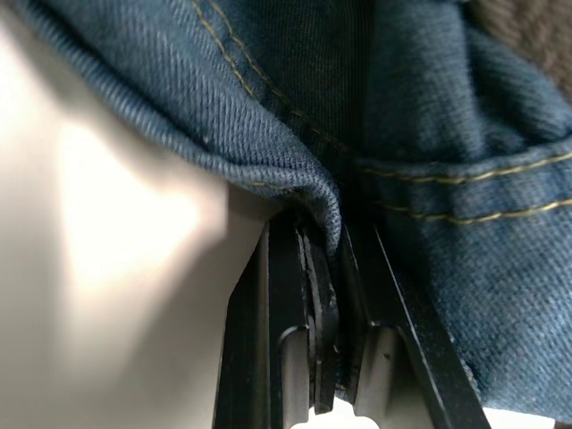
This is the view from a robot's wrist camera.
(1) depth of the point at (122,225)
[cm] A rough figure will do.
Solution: Estimated at 8 centimetres.
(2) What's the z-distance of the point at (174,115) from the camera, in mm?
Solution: 64 millimetres or so.
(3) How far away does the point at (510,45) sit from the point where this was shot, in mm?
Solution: It's roughly 61 millimetres from the lens.
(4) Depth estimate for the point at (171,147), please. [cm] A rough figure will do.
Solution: That's 7 centimetres.
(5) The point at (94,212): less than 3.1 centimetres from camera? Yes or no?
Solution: No.
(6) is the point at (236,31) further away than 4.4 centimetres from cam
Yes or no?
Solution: Yes.
